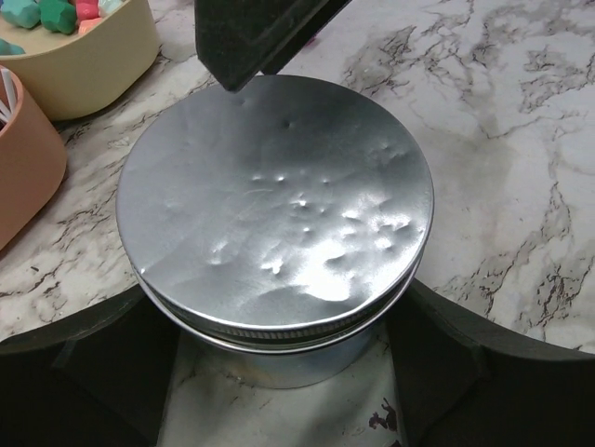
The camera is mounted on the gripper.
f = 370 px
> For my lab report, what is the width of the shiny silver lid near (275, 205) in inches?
3
